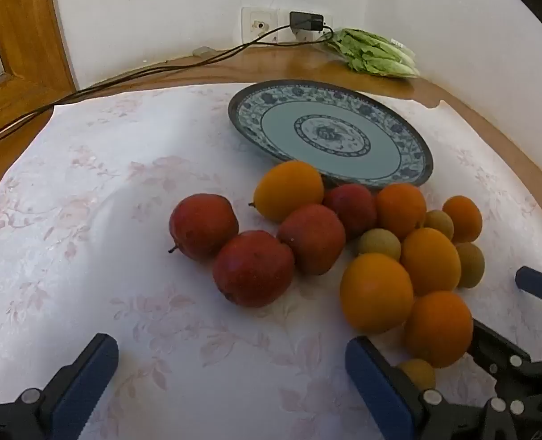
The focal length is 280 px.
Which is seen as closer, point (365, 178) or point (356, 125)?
point (365, 178)

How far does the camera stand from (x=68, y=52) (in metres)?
0.277

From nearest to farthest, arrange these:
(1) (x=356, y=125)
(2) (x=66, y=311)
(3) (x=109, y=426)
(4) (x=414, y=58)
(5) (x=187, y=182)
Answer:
(3) (x=109, y=426), (2) (x=66, y=311), (5) (x=187, y=182), (1) (x=356, y=125), (4) (x=414, y=58)

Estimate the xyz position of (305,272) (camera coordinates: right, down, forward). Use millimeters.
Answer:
(16, 23, 121)

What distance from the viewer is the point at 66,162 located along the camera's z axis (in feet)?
0.582

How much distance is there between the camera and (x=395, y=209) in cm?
13.6

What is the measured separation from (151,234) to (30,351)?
0.093 metres

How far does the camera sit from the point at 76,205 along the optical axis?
0.147 meters

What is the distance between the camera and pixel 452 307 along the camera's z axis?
0.096 metres

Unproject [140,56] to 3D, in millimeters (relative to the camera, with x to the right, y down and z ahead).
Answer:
(-207, -293, 372)

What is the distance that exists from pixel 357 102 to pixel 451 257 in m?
0.204

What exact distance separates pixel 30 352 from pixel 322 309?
14.7 cm

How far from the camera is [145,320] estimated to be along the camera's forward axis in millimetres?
106

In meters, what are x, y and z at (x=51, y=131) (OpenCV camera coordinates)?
(-0.242, -0.115, 0.228)

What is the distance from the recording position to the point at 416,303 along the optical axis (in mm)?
105

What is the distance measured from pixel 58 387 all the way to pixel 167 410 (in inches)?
1.82

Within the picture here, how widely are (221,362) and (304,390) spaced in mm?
37

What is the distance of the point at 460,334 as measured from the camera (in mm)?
89

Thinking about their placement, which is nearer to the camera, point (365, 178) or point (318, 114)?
point (365, 178)

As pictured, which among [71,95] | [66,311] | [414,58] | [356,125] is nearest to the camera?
[66,311]

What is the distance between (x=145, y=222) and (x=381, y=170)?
0.168 meters

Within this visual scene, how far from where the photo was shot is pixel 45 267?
0.114 m

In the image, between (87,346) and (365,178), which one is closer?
(87,346)
